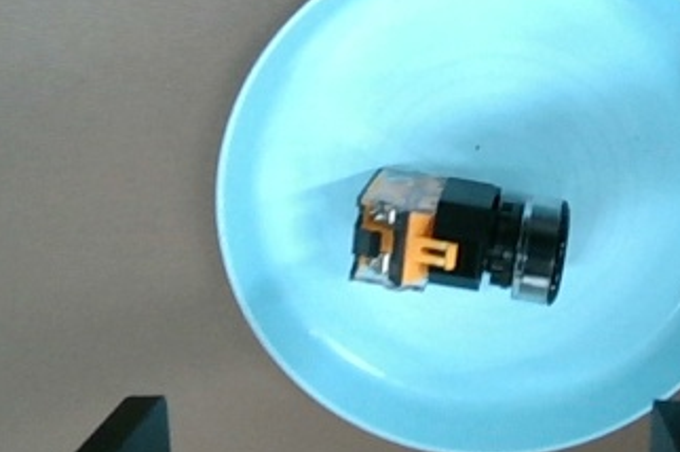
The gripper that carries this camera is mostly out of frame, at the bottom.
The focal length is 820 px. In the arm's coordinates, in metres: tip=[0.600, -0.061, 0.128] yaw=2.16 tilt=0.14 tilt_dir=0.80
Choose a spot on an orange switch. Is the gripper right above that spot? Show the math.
Orange switch: pixel (461, 243)
Going straight down, the gripper lands at: (418, 270)
Offset right in the picture ~ 0.013 m
Offset up in the picture ~ 0.009 m
Picture right, in the arm's axes = (cos(yaw), sin(yaw)) = (cos(2.16), sin(2.16)) = (-0.556, 0.831)
Picture up, in the arm's axes = (-sin(yaw), cos(yaw)) = (-0.831, -0.556)
Move = offset right * picture right + offset up * picture up = 0.013 * (-0.556, 0.831) + 0.009 * (-0.831, -0.556) = (-0.015, 0.006) m
Target = tip + move = (0.600, -0.061) + (-0.015, 0.006) = (0.585, -0.055) m
Length of the move = sqrt((-0.015)**2 + 0.006**2) = 0.016 m
Lined up (within 0.02 m)? 0.016 < 0.02, so yes
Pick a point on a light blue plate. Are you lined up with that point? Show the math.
Light blue plate: pixel (624, 85)
Going straight down, the gripper lands at: (418, 270)
Offset right in the picture ~ 0.070 m
Offset up in the picture ~ 0.051 m
Picture right, in the arm's axes = (cos(yaw), sin(yaw)) = (cos(2.16), sin(2.16)) = (-0.556, 0.831)
Picture up, in the arm's axes = (-sin(yaw), cos(yaw)) = (-0.831, -0.556)
Move = offset right * picture right + offset up * picture up = 0.070 * (-0.556, 0.831) + 0.051 * (-0.831, -0.556) = (-0.081, 0.030) m
Target = tip + move = (0.600, -0.061) + (-0.081, 0.030) = (0.519, -0.031) m
Length of the move = sqrt((-0.081)**2 + 0.030**2) = 0.086 m
Lined up (within 0.02 m)? 0.086 >= 0.02, so no
